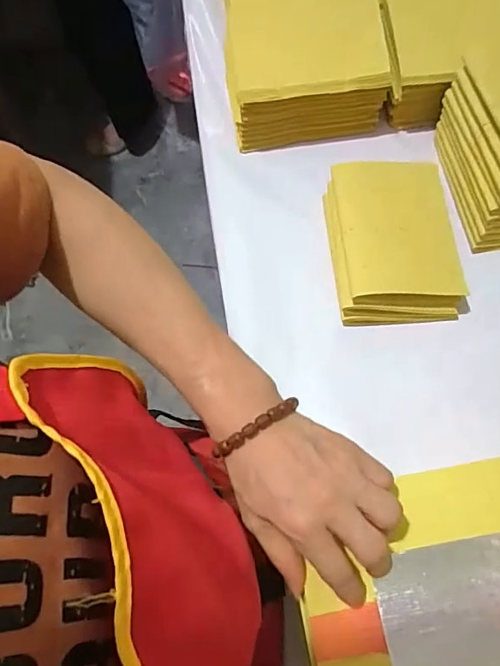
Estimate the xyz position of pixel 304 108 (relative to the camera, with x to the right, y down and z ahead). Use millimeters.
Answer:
(62, -246, 557)

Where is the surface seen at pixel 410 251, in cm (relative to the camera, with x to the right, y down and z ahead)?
(15.1, -7.6, 45.4)

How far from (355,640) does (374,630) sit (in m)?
0.013

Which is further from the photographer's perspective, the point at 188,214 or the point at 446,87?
the point at 188,214

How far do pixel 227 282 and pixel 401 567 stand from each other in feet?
1.106

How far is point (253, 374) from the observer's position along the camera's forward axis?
30.6 cm

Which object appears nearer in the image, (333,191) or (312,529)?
(312,529)

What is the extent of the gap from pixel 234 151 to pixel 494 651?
55.4 cm

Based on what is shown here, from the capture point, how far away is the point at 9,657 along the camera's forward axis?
0.142m

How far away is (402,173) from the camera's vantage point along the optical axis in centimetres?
49.6

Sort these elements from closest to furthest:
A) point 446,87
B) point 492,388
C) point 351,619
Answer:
point 351,619, point 492,388, point 446,87

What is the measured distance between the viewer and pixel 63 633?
0.157 meters

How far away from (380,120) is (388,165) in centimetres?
10.6

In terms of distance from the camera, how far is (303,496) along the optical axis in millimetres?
264

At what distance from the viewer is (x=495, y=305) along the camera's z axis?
0.498 metres

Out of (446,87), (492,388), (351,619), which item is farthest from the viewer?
(446,87)

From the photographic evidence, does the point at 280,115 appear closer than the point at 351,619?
No

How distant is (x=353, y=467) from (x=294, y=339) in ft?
0.881

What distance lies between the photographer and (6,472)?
0.541 ft

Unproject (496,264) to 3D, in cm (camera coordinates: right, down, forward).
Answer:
(26.1, -7.1, 50.5)

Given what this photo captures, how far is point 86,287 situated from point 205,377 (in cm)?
9.4

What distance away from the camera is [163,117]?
2018mm

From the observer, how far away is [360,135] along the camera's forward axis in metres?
0.598
